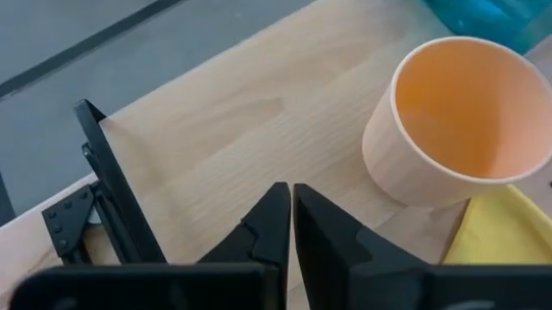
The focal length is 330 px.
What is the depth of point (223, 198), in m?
0.249
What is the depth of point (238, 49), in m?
0.297
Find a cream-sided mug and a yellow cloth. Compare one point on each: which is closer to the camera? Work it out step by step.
Cream-sided mug: pixel (463, 136), depth ~ 24.0 cm
Yellow cloth: pixel (508, 234), depth ~ 35.1 cm
Comparison: 24.0 < 35.1
Closer: cream-sided mug
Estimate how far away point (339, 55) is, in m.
0.290
